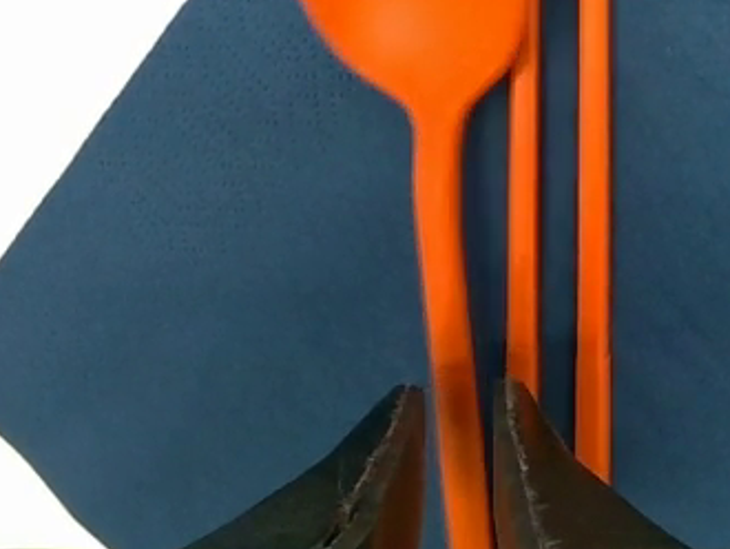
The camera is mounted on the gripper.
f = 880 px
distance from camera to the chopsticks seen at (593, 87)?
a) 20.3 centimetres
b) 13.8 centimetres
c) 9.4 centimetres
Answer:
b) 13.8 centimetres
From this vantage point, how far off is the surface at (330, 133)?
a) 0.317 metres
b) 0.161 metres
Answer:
b) 0.161 metres
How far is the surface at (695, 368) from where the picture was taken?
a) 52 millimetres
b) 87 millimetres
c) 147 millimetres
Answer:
c) 147 millimetres
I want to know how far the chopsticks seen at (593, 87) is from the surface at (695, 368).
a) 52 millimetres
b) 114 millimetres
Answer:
a) 52 millimetres
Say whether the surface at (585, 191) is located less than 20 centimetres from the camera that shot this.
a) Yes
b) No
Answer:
a) Yes
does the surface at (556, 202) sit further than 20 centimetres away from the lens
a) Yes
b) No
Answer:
b) No
